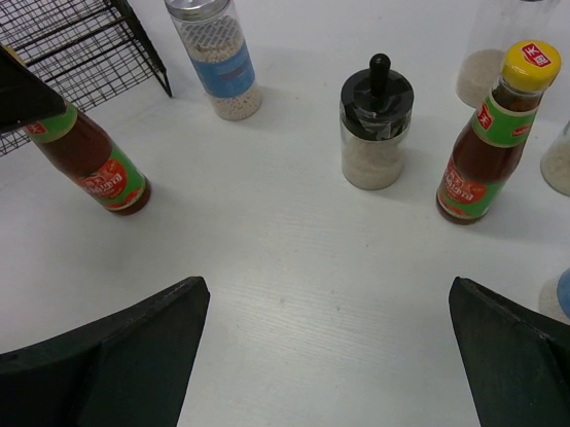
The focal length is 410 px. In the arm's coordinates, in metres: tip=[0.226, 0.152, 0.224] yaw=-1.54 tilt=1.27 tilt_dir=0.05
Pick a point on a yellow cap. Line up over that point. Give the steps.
Yellow cap: pixel (531, 66)
Going straight down, the gripper lands at: (344, 356)
Offset right in the image ≈ 0.118 m
Offset up in the image ≈ 0.143 m
Image right, in the arm's axes = (cos(yaw), sin(yaw)) = (cos(-1.54), sin(-1.54)) = (0.031, -1.000)
Image up, in the arm's axes = (-sin(yaw), cos(yaw)) = (1.000, 0.031)
Move = offset right × image right + offset up × image up = 0.118 × (0.031, -1.000) + 0.143 × (1.000, 0.031) = (0.147, -0.114) m
Target = tip + move = (0.226, 0.152) + (0.147, -0.114) = (0.373, 0.038) m
Distance to move = √(0.147² + (-0.114)²) = 0.186 m
Lined up before the move (within 0.02 m)? 0.186 ≥ 0.02, so no
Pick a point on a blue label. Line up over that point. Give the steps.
Blue label: pixel (227, 78)
Going straight down, the gripper lands at: (344, 356)
Offset right in the image ≈ -0.113 m
Offset up in the image ≈ 0.264 m
Image right, in the arm's axes = (cos(yaw), sin(yaw)) = (cos(-1.54), sin(-1.54)) = (0.031, -1.000)
Image up, in the arm's axes = (-sin(yaw), cos(yaw)) = (1.000, 0.031)
Move = offset right × image right + offset up × image up = -0.113 × (0.031, -1.000) + 0.264 × (1.000, 0.031) = (0.260, 0.121) m
Target = tip + move = (0.226, 0.152) + (0.260, 0.121) = (0.486, 0.273) m
Distance to move = √(0.260² + 0.121²) = 0.287 m
Lined up before the move (within 0.02 m)? 0.287 ≥ 0.02, so no
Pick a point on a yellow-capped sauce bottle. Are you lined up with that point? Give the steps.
Yellow-capped sauce bottle: pixel (488, 148)
Going straight down, the gripper lands at: (344, 356)
Offset right in the image ≈ 0.110 m
Offset up in the image ≈ 0.132 m
Image right, in the arm's axes = (cos(yaw), sin(yaw)) = (cos(-1.54), sin(-1.54)) = (0.031, -1.000)
Image up, in the arm's axes = (-sin(yaw), cos(yaw)) = (1.000, 0.031)
Move = offset right × image right + offset up × image up = 0.110 × (0.031, -1.000) + 0.132 × (1.000, 0.031) = (0.135, -0.106) m
Target = tip + move = (0.226, 0.152) + (0.135, -0.106) = (0.361, 0.046) m
Distance to move = √(0.135² + (-0.106)²) = 0.172 m
Lined up (within 0.02 m)? 0.172 ≥ 0.02, so no
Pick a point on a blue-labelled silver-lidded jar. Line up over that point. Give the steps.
Blue-labelled silver-lidded jar: pixel (202, 9)
Going straight down, the gripper lands at: (344, 356)
Offset right in the image ≈ -0.112 m
Offset up in the image ≈ 0.265 m
Image right, in the arm's axes = (cos(yaw), sin(yaw)) = (cos(-1.54), sin(-1.54)) = (0.031, -1.000)
Image up, in the arm's axes = (-sin(yaw), cos(yaw)) = (1.000, 0.031)
Move = offset right × image right + offset up × image up = -0.112 × (0.031, -1.000) + 0.265 × (1.000, 0.031) = (0.262, 0.120) m
Target = tip + move = (0.226, 0.152) + (0.262, 0.120) = (0.488, 0.272) m
Distance to move = √(0.262² + 0.120²) = 0.288 m
Lined up before the move (within 0.02 m)? 0.288 ≥ 0.02, so no
